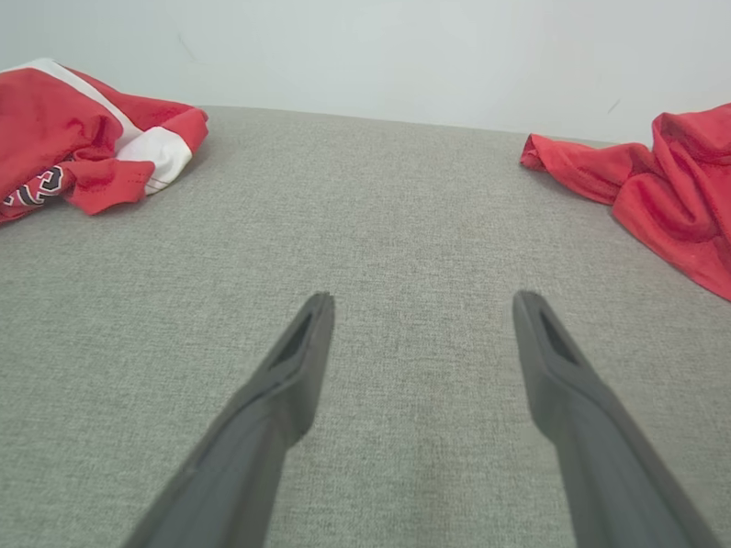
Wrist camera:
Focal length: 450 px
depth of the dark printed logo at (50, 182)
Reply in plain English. From the lens, the dark printed logo at (50, 182) is about 296 mm away.
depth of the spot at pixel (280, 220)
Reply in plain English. From the lens, the spot at pixel (280, 220) is about 292 mm away.
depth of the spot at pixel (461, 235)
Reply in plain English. From the lens, the spot at pixel (461, 235) is about 277 mm away.
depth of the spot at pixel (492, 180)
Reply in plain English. From the lens, the spot at pixel (492, 180) is about 338 mm away.
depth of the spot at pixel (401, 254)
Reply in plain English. From the lens, the spot at pixel (401, 254) is about 263 mm away.
